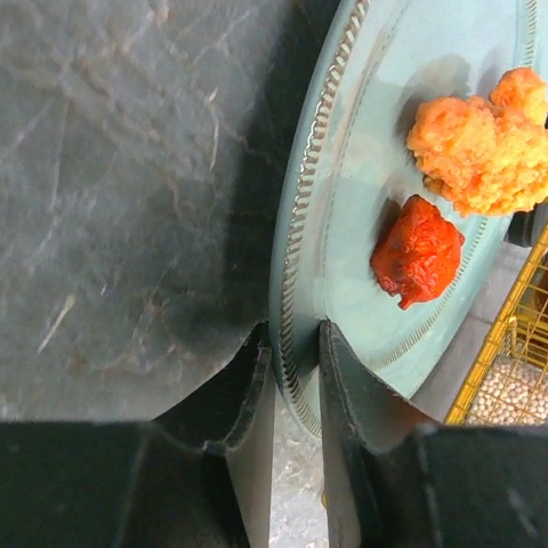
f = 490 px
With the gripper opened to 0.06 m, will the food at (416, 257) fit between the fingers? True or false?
True
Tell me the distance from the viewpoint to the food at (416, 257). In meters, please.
0.163 m
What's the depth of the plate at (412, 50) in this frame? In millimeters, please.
155 mm
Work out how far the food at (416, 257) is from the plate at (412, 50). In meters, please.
0.066 m
